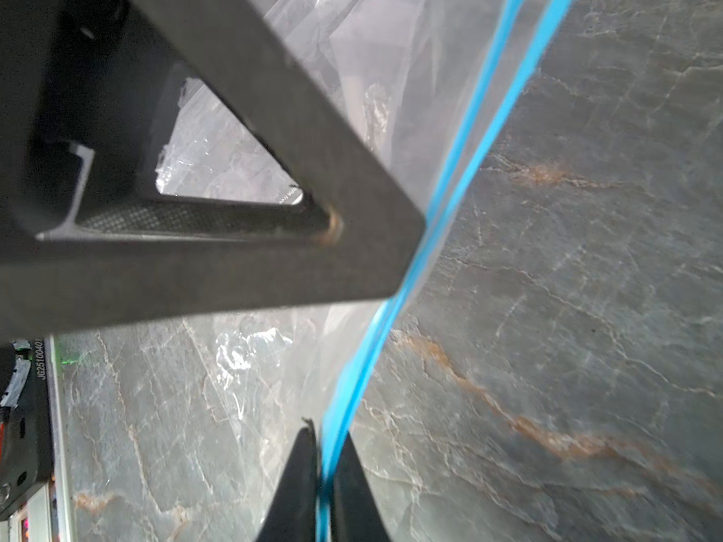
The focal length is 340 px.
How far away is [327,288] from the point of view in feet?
0.203

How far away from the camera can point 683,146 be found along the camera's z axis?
0.165 m

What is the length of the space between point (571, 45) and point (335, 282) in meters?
0.217

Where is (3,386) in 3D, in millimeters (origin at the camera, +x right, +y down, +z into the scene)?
(-284, 86, 241)

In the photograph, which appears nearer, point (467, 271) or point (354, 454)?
point (354, 454)

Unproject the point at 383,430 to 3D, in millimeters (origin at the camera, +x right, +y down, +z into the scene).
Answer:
(9, 70, 168)

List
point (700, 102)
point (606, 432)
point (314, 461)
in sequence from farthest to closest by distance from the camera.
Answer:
point (700, 102), point (606, 432), point (314, 461)

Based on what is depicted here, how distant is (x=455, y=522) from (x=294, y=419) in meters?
0.084

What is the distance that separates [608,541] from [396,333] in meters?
0.100

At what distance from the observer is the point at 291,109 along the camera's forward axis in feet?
0.161

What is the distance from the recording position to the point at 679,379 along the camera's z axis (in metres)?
0.142

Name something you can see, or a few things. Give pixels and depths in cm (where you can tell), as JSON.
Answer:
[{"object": "table", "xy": [617, 276], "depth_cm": 15.8}, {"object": "zipper", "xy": [348, 380]}]

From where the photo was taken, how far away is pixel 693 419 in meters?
0.138

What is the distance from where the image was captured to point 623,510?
0.446 feet

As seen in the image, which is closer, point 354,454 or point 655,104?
point 354,454

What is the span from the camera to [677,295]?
0.492 ft

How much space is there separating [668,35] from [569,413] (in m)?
0.180

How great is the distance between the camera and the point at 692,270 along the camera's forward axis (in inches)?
5.93
